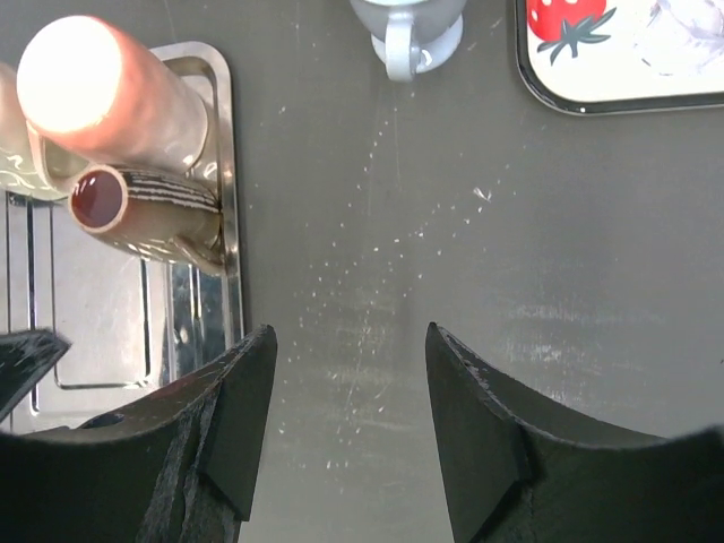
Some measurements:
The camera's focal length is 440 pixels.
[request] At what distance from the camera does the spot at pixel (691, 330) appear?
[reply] Approx. 27.7 centimeters.
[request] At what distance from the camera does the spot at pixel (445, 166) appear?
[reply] Approx. 31.2 centimeters.
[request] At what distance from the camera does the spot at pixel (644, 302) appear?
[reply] Approx. 28.3 centimeters.
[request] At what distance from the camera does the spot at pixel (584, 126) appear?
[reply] Approx. 29.6 centimeters.
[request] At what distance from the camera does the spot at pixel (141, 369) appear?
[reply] Approx. 34.6 centimeters.
